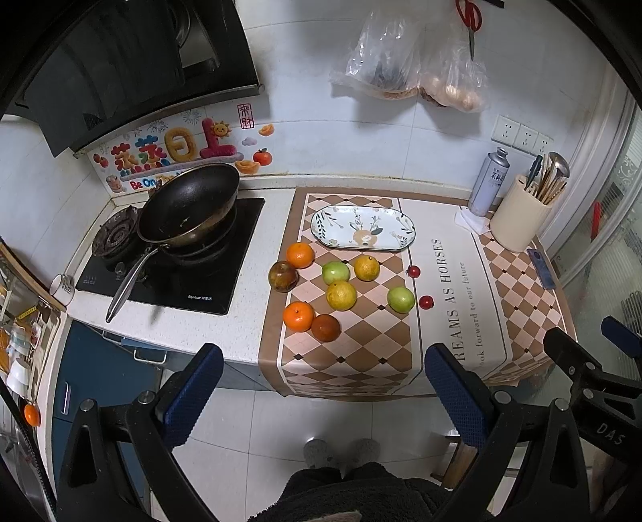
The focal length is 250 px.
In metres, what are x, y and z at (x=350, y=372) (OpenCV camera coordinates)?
(0.056, 0.198, 0.460)

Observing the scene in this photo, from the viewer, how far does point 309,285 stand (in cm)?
56.7

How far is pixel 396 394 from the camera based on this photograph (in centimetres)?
58.6

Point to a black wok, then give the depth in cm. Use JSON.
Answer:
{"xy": [188, 208], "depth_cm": 64.9}

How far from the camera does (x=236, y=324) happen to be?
51.2 cm

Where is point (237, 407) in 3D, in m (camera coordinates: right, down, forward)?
(-0.439, 0.699, 1.085)

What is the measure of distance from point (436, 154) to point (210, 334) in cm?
79.5

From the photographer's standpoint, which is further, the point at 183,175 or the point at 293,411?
the point at 293,411

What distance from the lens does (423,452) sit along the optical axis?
903mm

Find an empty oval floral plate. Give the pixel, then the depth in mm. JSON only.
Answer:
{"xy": [362, 228], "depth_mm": 657}

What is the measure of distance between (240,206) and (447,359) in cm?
76.0

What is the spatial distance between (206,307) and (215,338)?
0.271 ft

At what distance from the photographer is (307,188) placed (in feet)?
2.551

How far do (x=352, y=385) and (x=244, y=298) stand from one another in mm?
320

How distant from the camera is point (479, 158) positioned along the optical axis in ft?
1.999

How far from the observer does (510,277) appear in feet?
1.818

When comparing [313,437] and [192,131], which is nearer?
[192,131]

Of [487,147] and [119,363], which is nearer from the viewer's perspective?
[487,147]

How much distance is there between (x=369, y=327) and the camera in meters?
0.501
